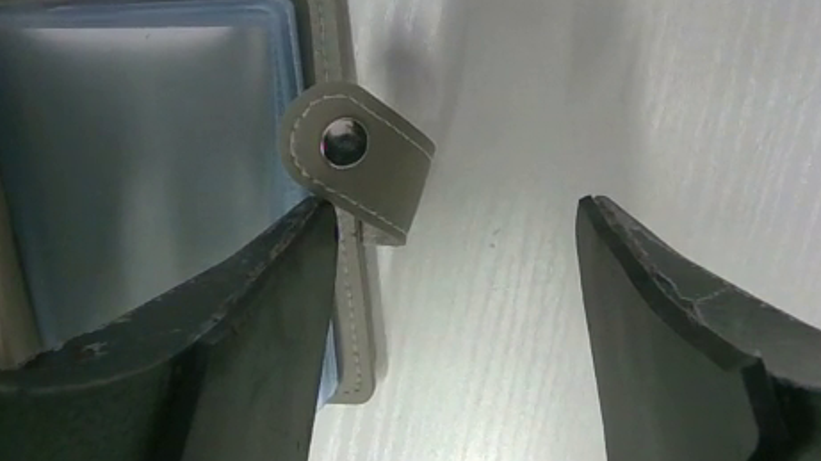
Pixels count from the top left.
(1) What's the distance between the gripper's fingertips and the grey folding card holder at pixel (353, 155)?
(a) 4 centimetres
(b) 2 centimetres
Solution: (b)
